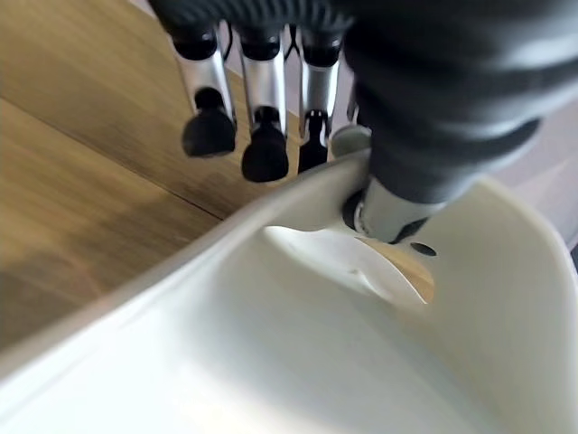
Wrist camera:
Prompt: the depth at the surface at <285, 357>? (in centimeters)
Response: It's about 15.3 cm away.

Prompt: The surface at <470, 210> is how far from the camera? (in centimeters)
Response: Looks like 10.9 cm.

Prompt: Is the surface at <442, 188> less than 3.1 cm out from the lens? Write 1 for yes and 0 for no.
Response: 0

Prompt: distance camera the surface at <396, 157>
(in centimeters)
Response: 6.8 cm from the camera.

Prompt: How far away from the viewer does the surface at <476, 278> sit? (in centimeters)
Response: About 13.4 cm.

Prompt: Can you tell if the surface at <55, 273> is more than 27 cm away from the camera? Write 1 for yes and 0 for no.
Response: 0

